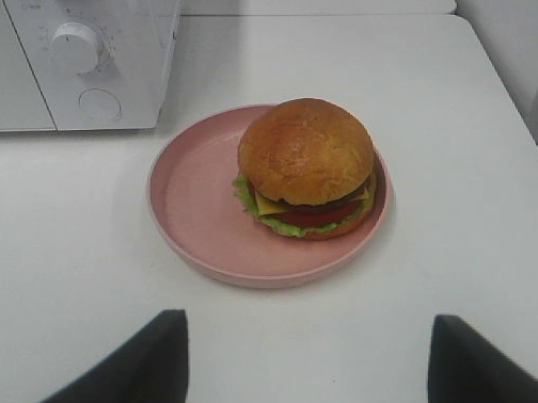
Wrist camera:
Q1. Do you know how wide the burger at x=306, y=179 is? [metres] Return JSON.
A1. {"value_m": 0.116}

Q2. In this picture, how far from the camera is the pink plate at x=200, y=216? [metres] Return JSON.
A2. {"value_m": 0.453}

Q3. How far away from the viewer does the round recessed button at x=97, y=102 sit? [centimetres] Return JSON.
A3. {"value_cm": 48.4}

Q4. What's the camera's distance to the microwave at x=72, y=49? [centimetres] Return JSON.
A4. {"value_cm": 42.4}

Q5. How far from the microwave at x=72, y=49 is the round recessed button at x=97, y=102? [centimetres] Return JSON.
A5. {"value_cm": 6.7}

